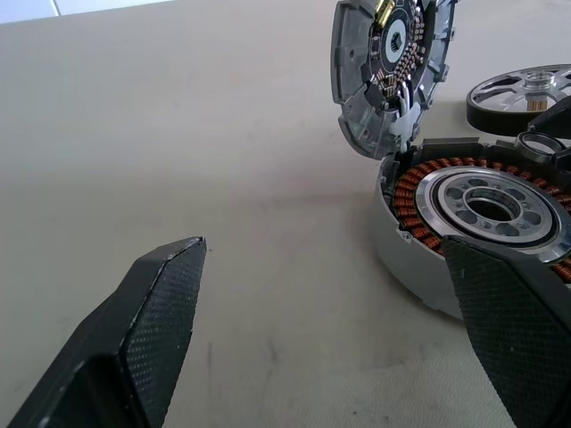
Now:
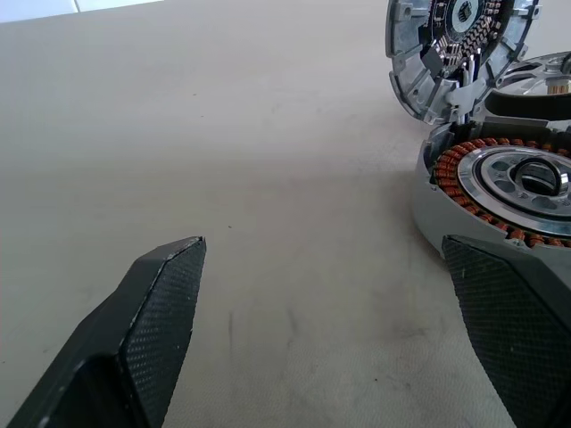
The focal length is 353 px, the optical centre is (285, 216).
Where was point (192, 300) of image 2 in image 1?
on the gripper
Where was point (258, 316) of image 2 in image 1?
[237, 346]
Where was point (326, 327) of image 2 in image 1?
[305, 357]
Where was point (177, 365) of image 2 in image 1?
on the gripper
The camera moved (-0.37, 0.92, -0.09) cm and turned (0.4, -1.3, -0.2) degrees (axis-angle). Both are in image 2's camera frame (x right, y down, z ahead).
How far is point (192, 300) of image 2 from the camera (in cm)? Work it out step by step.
In image 1: it moves with the camera, so can't triangulate
Depth ≈ 8.9 cm
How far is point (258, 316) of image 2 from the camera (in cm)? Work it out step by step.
In image 1: (237, 346)
Lens distortion: small
Corrected for the turn = (237, 346) rotated by (-0.4, 1.3, 0.2) degrees = (245, 348)
Disparity in y = 348 - 316 = 32 px
Pixels from centre = 348 - 216 = 132 px
Depth = (focal length * move down - pixels from centre * move ahead) / disparity = (353 * 0.92 - 132 * (-0.09)) / 32 = (324.76 - (-11.88)) / 32 = 336.64 / 32 = 10.5 cm
